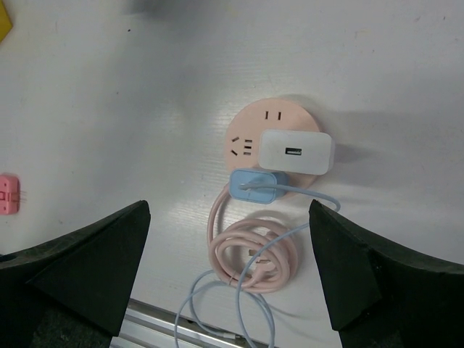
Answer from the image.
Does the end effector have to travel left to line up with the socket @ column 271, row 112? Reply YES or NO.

NO

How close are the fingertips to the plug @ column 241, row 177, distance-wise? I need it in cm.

10.0 centimeters

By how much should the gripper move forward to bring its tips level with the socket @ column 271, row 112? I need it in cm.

14.2 centimeters

